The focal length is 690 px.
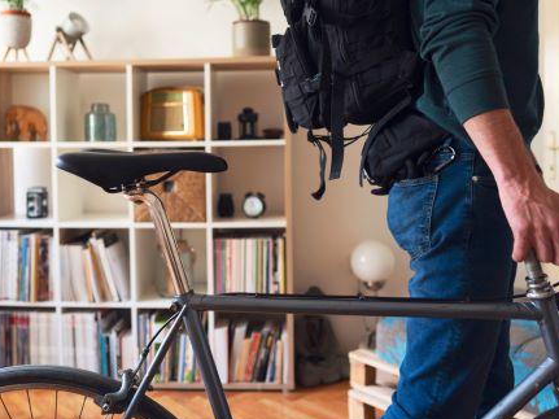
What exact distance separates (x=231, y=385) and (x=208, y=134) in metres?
1.02

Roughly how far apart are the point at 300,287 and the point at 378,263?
0.45 m

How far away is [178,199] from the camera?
9.03 ft

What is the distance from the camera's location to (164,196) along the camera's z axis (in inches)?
108

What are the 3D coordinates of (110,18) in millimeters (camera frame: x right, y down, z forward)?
(-764, -864, 3081)

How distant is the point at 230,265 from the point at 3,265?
94cm

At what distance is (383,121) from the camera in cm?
108

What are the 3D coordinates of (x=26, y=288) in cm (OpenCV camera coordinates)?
(-104, 33, 282)

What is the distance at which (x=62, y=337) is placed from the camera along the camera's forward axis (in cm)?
282

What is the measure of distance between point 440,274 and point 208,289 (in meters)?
1.91

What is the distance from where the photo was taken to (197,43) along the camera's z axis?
307 cm

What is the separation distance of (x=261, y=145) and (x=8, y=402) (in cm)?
145

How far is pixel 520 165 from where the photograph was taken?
906mm

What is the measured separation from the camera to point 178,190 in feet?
9.02

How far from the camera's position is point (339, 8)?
104cm

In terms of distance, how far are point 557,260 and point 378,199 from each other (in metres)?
2.24

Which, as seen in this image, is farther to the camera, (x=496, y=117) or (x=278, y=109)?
(x=278, y=109)

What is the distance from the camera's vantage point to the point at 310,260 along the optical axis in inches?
125

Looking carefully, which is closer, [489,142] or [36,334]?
[489,142]

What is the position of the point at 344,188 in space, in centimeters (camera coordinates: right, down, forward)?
(29, -9, 315)

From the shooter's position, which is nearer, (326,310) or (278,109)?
(326,310)
